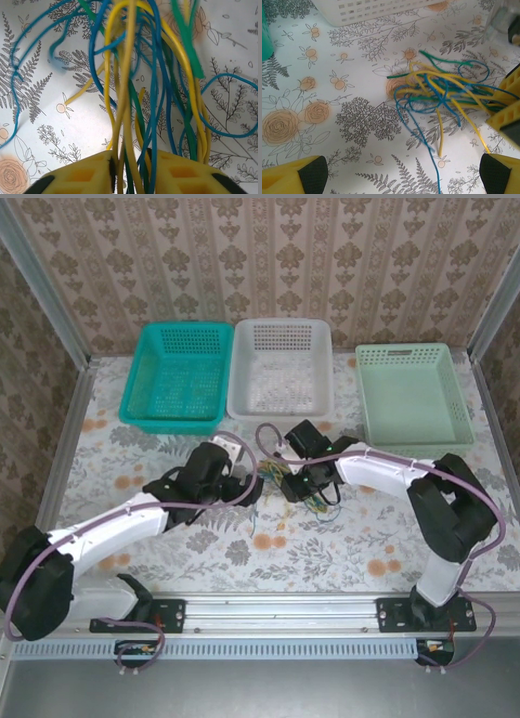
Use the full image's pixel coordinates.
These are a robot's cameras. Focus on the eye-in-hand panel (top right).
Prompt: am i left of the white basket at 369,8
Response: Nope

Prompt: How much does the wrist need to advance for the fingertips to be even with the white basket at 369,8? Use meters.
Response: 0.174m

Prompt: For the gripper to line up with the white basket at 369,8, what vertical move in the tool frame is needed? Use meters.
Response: Up by 0.085m

